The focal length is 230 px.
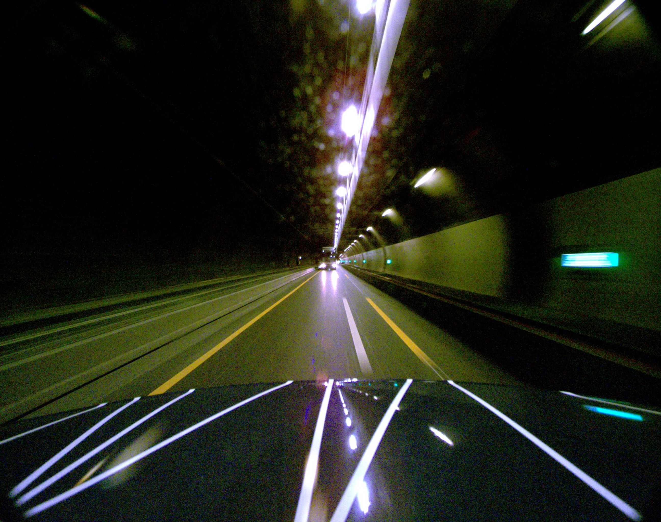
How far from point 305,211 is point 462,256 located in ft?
71.4

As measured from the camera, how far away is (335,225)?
4017 cm

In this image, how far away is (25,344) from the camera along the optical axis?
5.13 m

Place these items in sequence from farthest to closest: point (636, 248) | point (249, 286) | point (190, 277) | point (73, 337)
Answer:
point (190, 277)
point (249, 286)
point (73, 337)
point (636, 248)

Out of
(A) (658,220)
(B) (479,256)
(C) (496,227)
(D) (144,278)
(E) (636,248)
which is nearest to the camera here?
(A) (658,220)

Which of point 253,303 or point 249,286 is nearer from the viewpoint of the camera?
point 253,303

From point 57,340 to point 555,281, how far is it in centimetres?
1251

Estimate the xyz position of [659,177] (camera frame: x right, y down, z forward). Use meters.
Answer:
(5.85, -1.54, 4.15)

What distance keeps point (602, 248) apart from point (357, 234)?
2909 centimetres

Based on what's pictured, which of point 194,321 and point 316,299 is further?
point 316,299

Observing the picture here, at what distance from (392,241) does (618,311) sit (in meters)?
18.0

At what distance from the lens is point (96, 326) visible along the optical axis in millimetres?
6495

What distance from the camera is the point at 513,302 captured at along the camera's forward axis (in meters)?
7.52

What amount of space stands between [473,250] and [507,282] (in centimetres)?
238

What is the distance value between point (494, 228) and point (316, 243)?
230 feet

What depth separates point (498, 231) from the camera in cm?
836

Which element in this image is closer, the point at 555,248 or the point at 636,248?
the point at 636,248

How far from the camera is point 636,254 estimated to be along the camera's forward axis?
4.65 meters

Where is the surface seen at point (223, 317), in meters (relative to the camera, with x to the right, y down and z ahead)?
(-3.12, 1.55, 6.66)

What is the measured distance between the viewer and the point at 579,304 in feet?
18.4

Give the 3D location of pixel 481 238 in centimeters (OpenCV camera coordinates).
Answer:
(607, -100, 944)

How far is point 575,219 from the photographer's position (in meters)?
5.69

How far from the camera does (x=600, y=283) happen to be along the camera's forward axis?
17.2 ft
